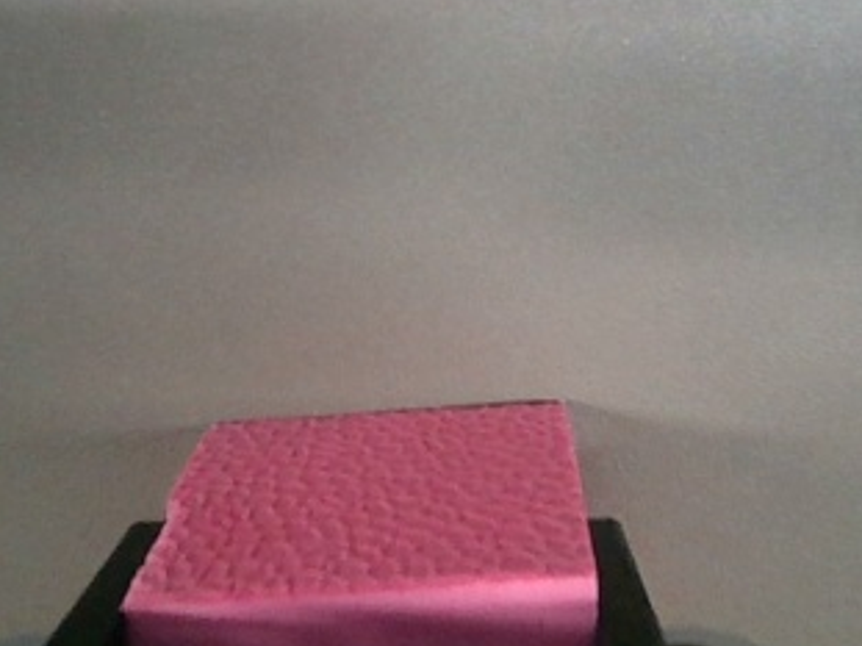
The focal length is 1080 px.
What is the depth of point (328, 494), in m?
0.15
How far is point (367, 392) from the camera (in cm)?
17.9
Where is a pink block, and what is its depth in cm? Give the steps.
Pixel: (364, 594)
Edges: (126, 616), (594, 616)
Size in the image = 594 − 126 = 468 px
Real size ≈ 5.6 cm
Distance from the camera = focal length × real size ÷ size in the image = 1080 × 5.6 ÷ 468 = 12.9 cm
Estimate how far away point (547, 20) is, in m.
0.17
